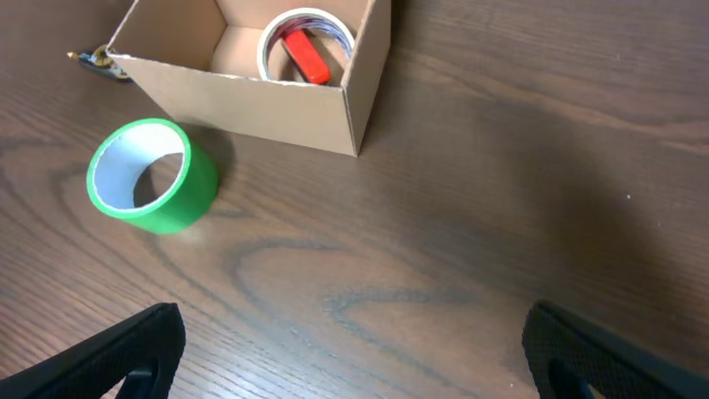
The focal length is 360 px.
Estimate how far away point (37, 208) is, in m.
0.341
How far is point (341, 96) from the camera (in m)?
0.236
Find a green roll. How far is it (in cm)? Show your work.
Location: (151, 139)
Edges: (108, 137), (193, 222)
Apparent size = sqrt((193 - 108)^2 + (222 - 137)^2) = 120 px
Actual size: about 9.9 cm
Depth = focal length * actual size / apparent size = 360 * 9.9 / 120 = 29.7 cm
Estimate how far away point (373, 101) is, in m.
0.345
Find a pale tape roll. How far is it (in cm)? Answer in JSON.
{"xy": [301, 18], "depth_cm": 32.6}
